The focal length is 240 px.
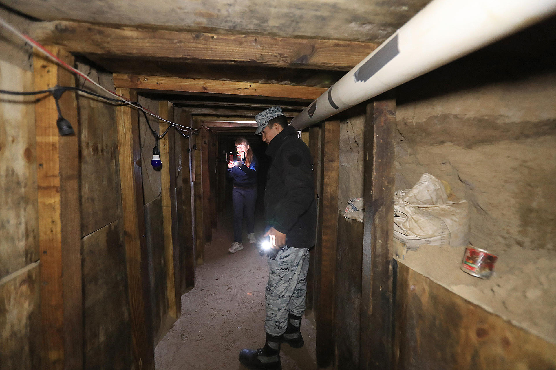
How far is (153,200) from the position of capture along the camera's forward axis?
2.29m

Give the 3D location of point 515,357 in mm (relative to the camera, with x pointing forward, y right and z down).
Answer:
(678, 666, 483)

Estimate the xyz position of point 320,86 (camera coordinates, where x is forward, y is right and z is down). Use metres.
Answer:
(2.05, 0.36, -0.83)

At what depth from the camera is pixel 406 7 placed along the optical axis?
926 mm

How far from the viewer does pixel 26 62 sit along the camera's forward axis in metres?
1.02

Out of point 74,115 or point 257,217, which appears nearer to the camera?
point 74,115

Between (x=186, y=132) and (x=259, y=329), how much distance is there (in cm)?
259

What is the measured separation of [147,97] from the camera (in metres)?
2.23

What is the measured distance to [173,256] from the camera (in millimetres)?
2738

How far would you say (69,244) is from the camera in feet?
3.81

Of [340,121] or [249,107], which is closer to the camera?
[340,121]

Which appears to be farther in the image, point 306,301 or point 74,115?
point 306,301

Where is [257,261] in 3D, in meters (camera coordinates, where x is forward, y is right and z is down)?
(4.24, -0.36, 1.35)

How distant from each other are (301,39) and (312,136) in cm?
158

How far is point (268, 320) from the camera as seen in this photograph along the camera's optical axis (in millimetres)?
2199

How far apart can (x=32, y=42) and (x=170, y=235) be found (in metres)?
2.08

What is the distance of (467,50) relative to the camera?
0.60 m

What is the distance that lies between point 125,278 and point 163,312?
3.69 ft

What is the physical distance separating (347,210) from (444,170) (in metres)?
0.67

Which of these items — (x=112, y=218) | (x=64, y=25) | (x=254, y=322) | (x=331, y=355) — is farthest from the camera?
(x=254, y=322)

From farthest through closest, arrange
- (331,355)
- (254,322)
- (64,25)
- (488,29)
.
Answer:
1. (254,322)
2. (331,355)
3. (64,25)
4. (488,29)

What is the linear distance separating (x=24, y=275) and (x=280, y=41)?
1525 millimetres

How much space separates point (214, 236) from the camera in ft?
17.9
